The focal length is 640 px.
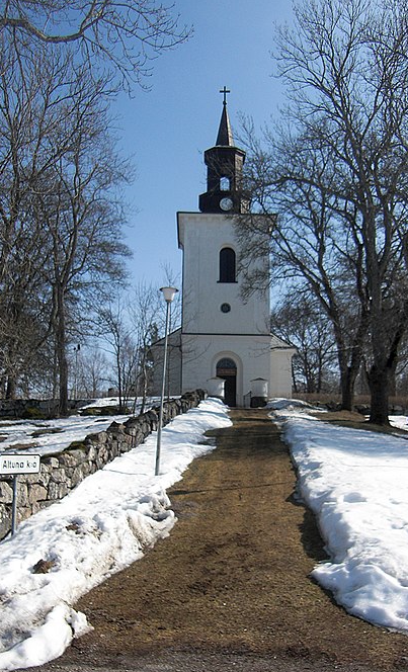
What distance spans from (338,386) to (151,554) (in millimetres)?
57803

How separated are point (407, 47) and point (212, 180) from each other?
2020 cm

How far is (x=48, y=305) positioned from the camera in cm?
2732

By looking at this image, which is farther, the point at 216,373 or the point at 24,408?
the point at 216,373

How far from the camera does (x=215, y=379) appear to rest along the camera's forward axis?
37.1 m

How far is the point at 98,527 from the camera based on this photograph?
7745mm

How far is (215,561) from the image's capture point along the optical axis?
7207mm

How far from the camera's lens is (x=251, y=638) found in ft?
16.8

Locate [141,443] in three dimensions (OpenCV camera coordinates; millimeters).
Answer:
(-1489, 2557, 15128)

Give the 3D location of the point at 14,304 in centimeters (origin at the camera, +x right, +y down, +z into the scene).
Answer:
(-572, -96, 1928)

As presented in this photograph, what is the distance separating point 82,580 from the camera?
6417 mm

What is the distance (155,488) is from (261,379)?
2849 cm

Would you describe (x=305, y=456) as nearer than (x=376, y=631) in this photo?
No

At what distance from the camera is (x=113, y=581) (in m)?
6.66

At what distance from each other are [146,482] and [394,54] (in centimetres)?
1599

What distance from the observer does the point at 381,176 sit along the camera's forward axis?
20825 mm

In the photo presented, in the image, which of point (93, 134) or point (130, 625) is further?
point (93, 134)

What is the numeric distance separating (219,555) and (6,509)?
2.62 metres

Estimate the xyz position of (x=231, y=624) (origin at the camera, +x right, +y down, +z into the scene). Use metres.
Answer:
(0.23, 2.45, 5.41)

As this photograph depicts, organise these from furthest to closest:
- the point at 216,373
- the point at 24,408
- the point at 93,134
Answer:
the point at 216,373, the point at 24,408, the point at 93,134

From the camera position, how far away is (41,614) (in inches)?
215

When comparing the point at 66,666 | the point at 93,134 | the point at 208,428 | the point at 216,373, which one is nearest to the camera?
the point at 66,666

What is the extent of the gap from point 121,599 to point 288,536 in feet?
8.80
